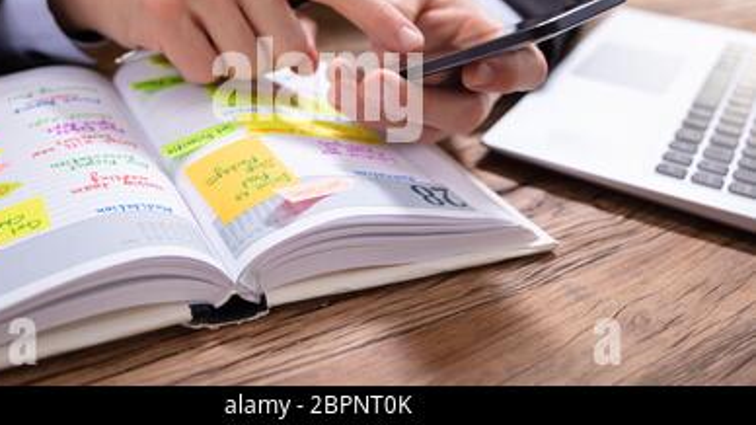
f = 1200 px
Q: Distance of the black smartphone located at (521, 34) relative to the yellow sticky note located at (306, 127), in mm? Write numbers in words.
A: one hundred twenty-two millimetres
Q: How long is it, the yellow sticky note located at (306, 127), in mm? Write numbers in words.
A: seventy-four millimetres
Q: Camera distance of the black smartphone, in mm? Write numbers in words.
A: five hundred sixty-seven millimetres
